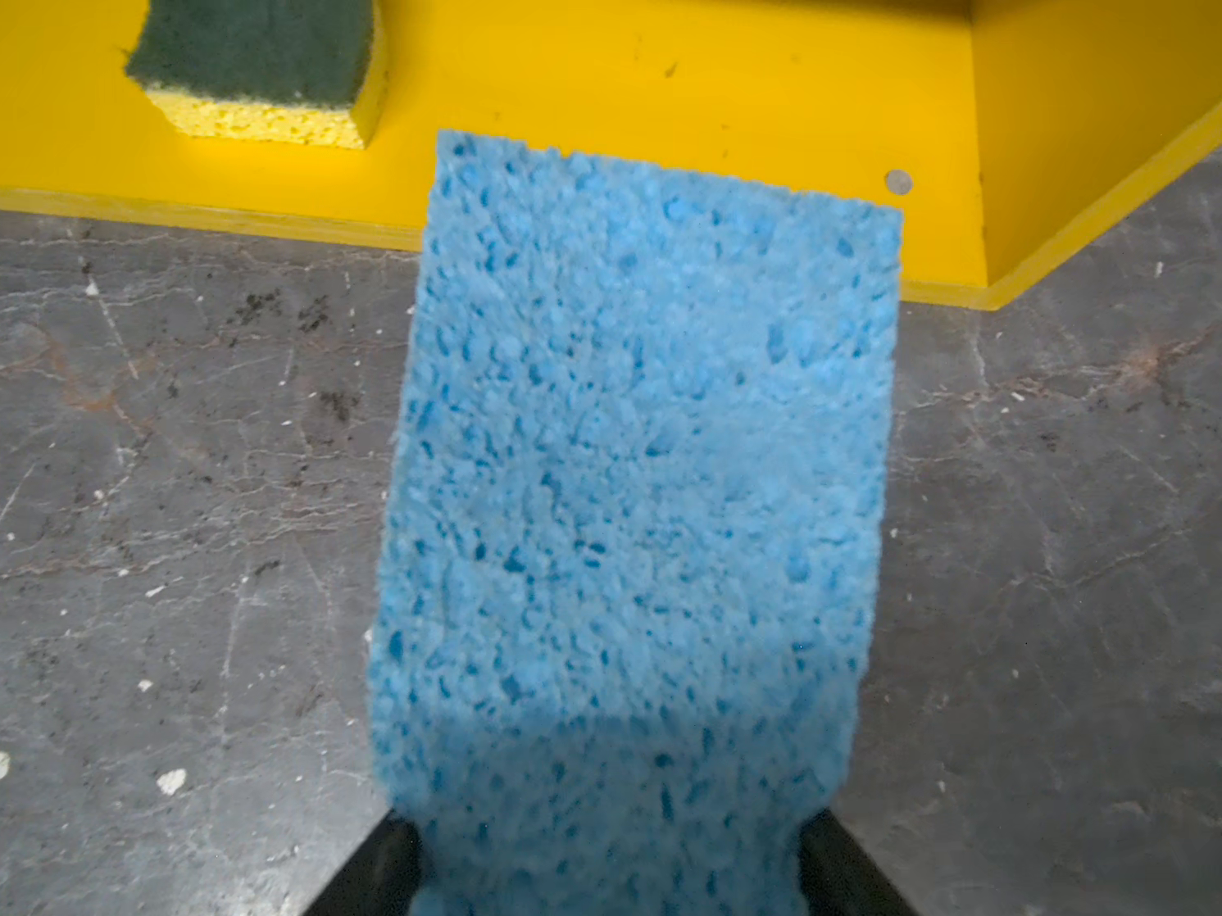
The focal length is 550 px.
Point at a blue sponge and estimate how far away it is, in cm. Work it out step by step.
Position in the image: (633, 541)
Edges: (383, 550), (872, 610)
Size in the image = √((872 − 383)² + (610 − 550)²) = 493 px
Physical size ≈ 7.3 cm
Distance from the camera = focal length × physical size / size in the image = 550 × 7.3 / 493 = 8.1 cm
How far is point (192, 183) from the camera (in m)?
0.185
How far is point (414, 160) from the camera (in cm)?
19.0
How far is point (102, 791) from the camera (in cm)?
15.9
